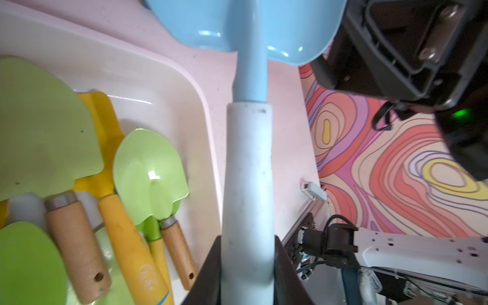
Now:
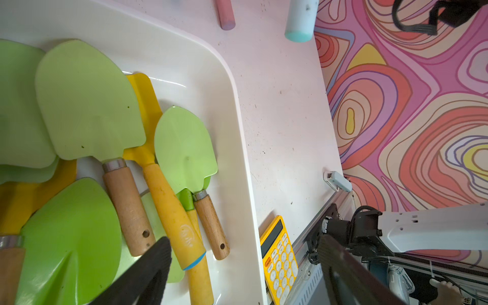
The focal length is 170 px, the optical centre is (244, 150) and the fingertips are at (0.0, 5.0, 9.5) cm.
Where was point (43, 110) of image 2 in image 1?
out of view
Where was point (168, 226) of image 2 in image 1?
[125, 268]
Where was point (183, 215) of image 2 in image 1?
[144, 253]
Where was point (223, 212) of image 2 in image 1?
[194, 238]
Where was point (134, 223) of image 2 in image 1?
[83, 267]
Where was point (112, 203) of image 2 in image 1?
[56, 247]
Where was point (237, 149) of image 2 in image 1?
[208, 173]
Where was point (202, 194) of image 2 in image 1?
[170, 221]
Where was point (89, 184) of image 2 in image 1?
[25, 228]
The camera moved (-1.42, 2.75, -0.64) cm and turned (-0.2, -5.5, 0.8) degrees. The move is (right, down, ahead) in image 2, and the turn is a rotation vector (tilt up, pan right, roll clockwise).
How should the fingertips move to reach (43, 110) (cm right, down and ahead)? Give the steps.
In image 1: out of view, so can't triangulate
Depth ≈ 12.7 cm
Right of the camera ≈ -15.1 cm
Down from the camera ≈ -2.8 cm
Offset = (right, down, depth) − fingertips = (-15.1, -2.8, 12.7) − (0.0, 5.0, 9.5) = (-15.1, -7.8, 3.2) cm
Between the fingers? no
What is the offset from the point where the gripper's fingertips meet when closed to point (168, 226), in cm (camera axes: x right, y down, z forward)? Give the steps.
In image 1: (125, 268)
Lens distortion: small
Without the rotation = (125, 268) rotated by (0.2, 5.5, -0.8) degrees = (150, 262)
Disparity in y = 262 − 226 = 36 px
Pixels from centre = 262 − 150 = 112 px
Depth = (focal length × move down − pixels from centre × move ahead) ÷ disparity = (170 × 2.75 − 112 × (-0.64)) ÷ 36 = (467.5 − (-71.68)) ÷ 36 = 539.18 ÷ 36 = 15.0 cm
Right of the camera ≈ -6.7 cm
Down from the camera ≈ 6.3 cm
Offset = (right, down, depth) − fingertips = (-6.7, 6.3, 15.0) − (0.0, 5.0, 9.5) = (-6.7, 1.3, 5.5) cm
Between the fingers? no
